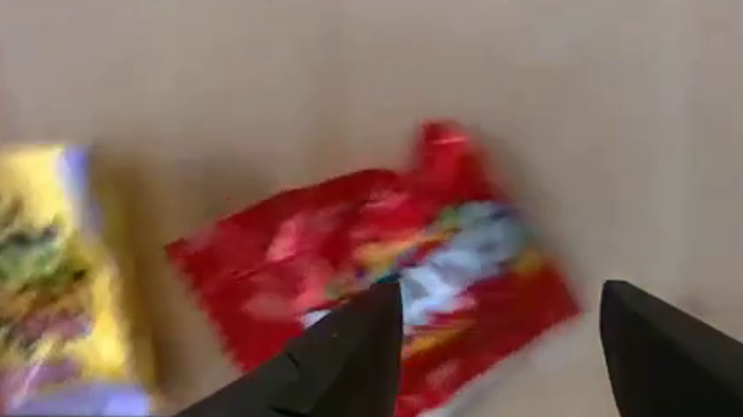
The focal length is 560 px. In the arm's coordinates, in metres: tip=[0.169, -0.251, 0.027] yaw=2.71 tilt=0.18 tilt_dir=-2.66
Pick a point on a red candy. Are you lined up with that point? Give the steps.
Red candy: pixel (440, 259)
Spot straight below the gripper: (484, 264)
Error right in the image: about -0.011 m
Error up in the image: about 0.002 m
Image right, in the arm's axes = (cos(yaw), sin(yaw)) = (cos(2.71), sin(2.71)) = (-0.908, 0.418)
Image up, in the arm's axes = (-sin(yaw), cos(yaw)) = (-0.418, -0.908)
Move = error right * image right + error up * image up = -0.011 * (-0.908, 0.418) + 0.002 * (-0.418, -0.908) = (0.009, -0.006) m
Target = tip + move = (0.169, -0.251) + (0.009, -0.006) = (0.178, -0.257) m
Length of the move = sqrt(0.009^2 + (-0.006)^2) = 0.011 m
Lined up (within 0.02 m)? 0.011 < 0.02, so yes
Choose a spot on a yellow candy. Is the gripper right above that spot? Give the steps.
Yellow candy: pixel (7, 280)
Spot straight below the gripper: (484, 264)
Error right in the image: about -0.106 m
Error up in the image: about 0.002 m
Image right, in the arm's axes = (cos(yaw), sin(yaw)) = (cos(2.71), sin(2.71)) = (-0.908, 0.418)
Image up, in the arm's axes = (-sin(yaw), cos(yaw)) = (-0.418, -0.908)
Move = error right * image right + error up * image up = -0.106 * (-0.908, 0.418) + 0.002 * (-0.418, -0.908) = (0.095, -0.046) m
Target = tip + move = (0.169, -0.251) + (0.095, -0.046) = (0.264, -0.297) m
Length of the move = sqrt(0.095^2 + (-0.046)^2) = 0.106 m
Lined up (within 0.02 m)? 0.106 >= 0.02, so no
